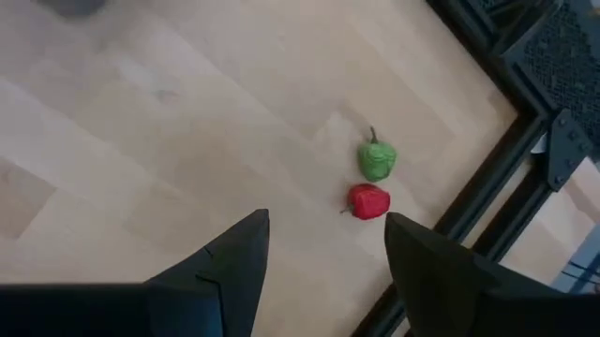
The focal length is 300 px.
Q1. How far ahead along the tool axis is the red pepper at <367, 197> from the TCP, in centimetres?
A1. 13.3 cm

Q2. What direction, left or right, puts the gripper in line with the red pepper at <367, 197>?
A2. Right

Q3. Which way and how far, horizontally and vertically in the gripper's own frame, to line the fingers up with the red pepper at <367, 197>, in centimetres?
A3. 4.4 cm to the right, 5.4 cm down

